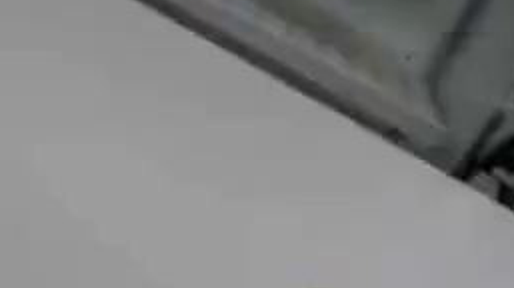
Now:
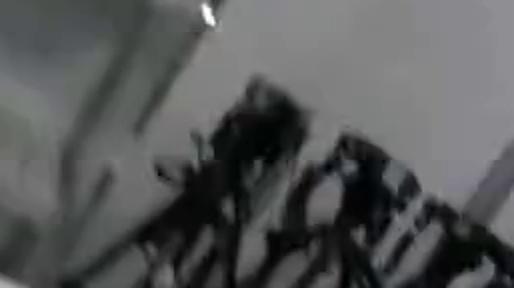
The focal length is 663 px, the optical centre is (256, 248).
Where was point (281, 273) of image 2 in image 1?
out of view
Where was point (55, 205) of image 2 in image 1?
[444, 127]
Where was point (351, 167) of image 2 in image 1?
out of view
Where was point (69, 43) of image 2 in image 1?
out of view
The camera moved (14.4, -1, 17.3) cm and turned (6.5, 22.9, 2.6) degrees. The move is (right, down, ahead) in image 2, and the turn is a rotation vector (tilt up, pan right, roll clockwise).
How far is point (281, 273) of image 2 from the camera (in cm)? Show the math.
Same point in image 1: out of view, so can't triangulate
Depth by eye ≈ 130.7 cm
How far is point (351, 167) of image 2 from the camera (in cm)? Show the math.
Same point in image 1: out of view, so can't triangulate
Depth by eye ≈ 131.4 cm
